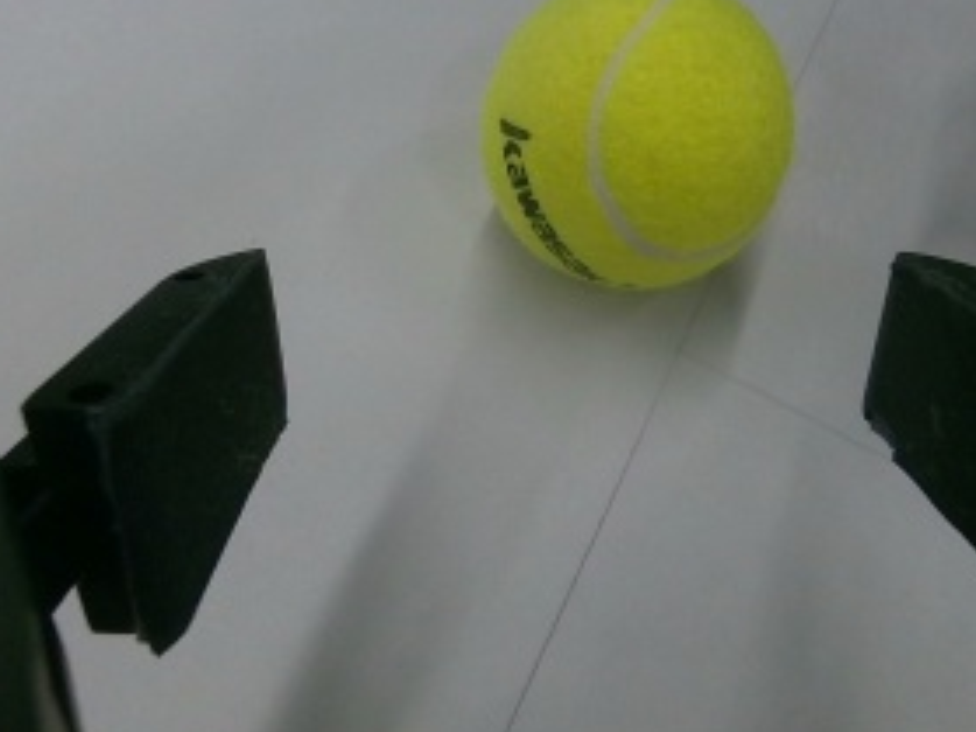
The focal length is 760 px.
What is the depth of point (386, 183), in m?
0.19
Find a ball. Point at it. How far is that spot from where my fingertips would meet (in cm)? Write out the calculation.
Where the fingertips would meet: at (561, 328), depth ≈ 10.8 cm
Ball: at (645, 124), depth ≈ 13.7 cm
Ahead = object depth - fingertip depth = 13.7 - 10.8 = 2.9 cm
Right of the fingertips ≈ 1.6 cm
Down from the fingertips ≈ -3.8 cm
Total distance = √(ahead² + right² + down²) = √(2.9² + 1.6² + (-3.8)²) = 5.0 cm
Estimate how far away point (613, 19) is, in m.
0.14
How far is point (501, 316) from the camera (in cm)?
17.9
